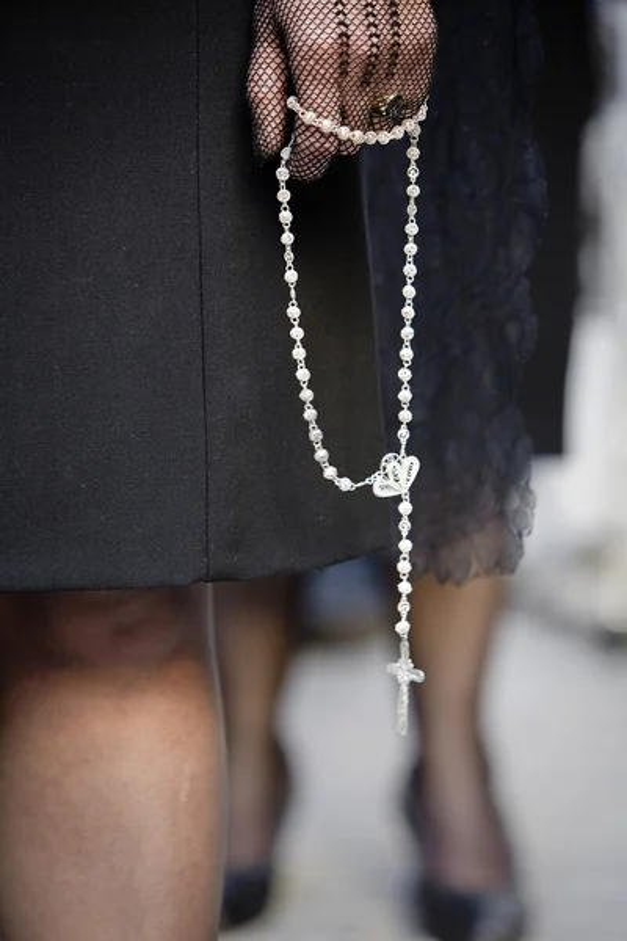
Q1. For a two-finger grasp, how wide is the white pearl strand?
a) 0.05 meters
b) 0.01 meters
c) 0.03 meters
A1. a)

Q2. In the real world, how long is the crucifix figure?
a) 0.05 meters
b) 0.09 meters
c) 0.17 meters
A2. a)

